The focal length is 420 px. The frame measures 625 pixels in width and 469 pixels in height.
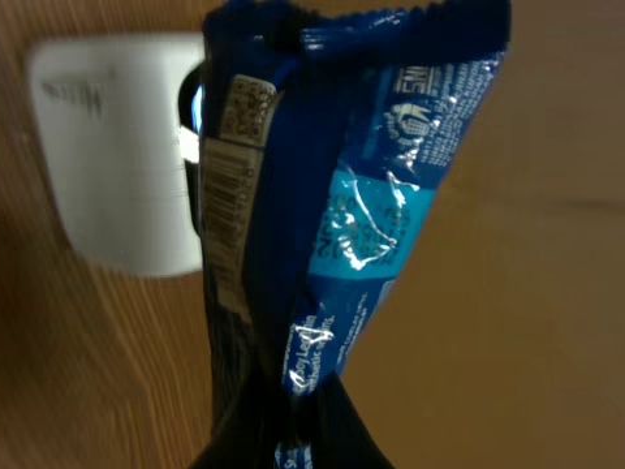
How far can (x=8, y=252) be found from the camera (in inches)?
6.45

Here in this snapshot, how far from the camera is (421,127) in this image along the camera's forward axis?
71 millimetres

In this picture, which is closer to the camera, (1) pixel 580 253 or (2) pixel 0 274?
(2) pixel 0 274

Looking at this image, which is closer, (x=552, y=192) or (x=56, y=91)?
(x=56, y=91)

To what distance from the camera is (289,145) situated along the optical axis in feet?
0.237

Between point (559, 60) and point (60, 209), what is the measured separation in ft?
0.806

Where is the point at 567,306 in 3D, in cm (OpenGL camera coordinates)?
(15.3, -4.3, -26.0)

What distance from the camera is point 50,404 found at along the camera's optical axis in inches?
7.50

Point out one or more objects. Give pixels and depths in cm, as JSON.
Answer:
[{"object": "packet", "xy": [361, 222], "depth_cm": 7.4}, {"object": "scanner", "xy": [115, 171], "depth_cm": 16.8}]

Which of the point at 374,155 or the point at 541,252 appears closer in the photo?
the point at 374,155

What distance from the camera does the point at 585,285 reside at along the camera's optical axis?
0.250 metres

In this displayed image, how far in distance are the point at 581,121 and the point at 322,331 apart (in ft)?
0.683

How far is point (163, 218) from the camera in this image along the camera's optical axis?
164mm

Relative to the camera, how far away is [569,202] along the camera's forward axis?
23.6cm

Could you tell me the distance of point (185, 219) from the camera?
0.165 meters

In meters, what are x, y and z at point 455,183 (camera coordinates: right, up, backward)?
(0.088, 0.032, -0.267)

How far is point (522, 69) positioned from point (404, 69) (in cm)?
19.1

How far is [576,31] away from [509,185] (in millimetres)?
82
